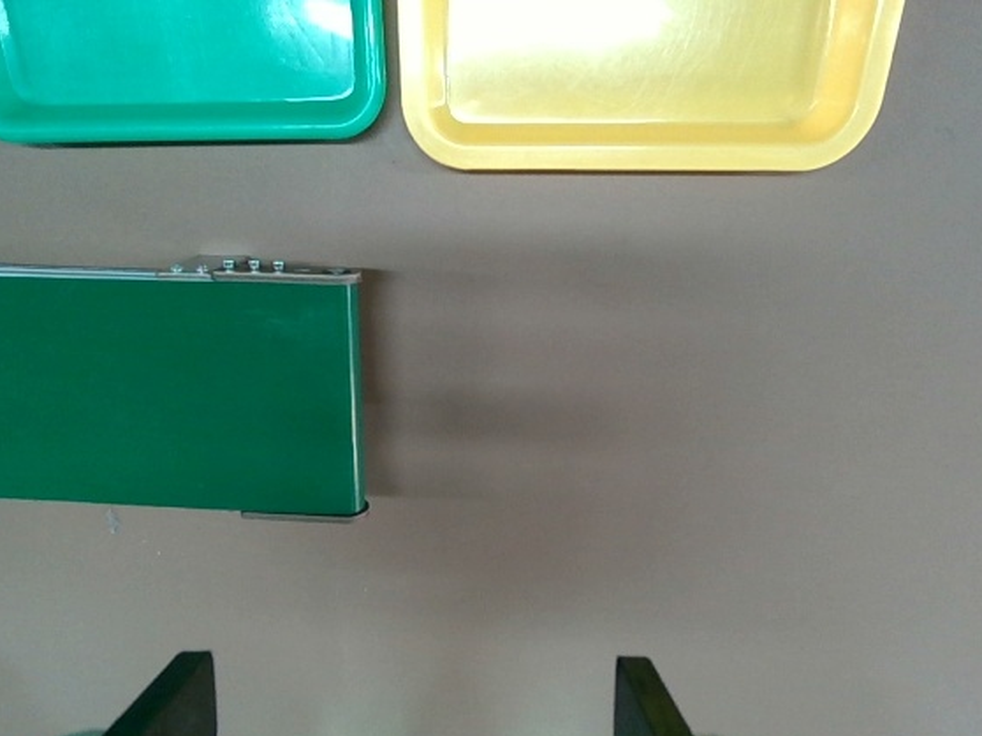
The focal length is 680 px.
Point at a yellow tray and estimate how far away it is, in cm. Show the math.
Location: (511, 83)
Edges: (402, 85), (884, 85)
Span in the image = 884 - 402 = 482 px
Actual span ≈ 26.7 cm
Distance from the camera = focal length * actual span / span in the image = 680 * 26.7 / 482 = 37.7 cm
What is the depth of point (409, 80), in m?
0.38
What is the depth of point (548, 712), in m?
0.59
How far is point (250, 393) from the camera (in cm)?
41.0
